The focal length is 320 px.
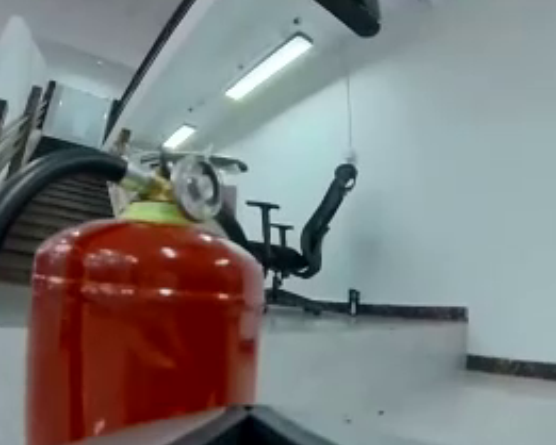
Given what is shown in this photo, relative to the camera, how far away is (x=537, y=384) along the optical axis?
1.234 metres

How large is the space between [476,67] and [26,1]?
7161mm

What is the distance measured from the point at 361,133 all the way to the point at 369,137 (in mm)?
103

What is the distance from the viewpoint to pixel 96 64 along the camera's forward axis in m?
6.190

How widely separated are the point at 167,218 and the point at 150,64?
15.654ft

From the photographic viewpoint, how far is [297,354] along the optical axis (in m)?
0.808

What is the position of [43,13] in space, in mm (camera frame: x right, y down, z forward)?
(-4423, -4179, 4743)

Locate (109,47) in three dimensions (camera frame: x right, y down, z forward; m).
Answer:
(-3.533, -3.837, 5.957)

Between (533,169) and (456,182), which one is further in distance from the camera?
(456,182)

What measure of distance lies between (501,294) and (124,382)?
199.2 cm

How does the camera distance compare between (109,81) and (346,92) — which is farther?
(109,81)

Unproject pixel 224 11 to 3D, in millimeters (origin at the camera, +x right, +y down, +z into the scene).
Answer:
(-408, -1743, 2378)

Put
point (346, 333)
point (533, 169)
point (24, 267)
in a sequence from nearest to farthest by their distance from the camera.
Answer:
point (346, 333), point (533, 169), point (24, 267)

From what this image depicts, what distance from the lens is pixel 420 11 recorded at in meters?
2.259

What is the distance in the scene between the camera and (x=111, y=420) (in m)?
0.098

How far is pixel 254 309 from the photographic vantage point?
0.472ft

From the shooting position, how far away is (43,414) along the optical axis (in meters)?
0.099

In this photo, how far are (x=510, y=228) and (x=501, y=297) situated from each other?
0.380 metres

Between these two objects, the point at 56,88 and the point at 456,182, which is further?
the point at 56,88

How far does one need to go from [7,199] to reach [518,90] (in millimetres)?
2341

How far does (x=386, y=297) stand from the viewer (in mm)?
2123

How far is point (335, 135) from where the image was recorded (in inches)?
109.33

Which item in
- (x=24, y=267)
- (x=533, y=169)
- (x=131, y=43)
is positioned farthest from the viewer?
(x=131, y=43)
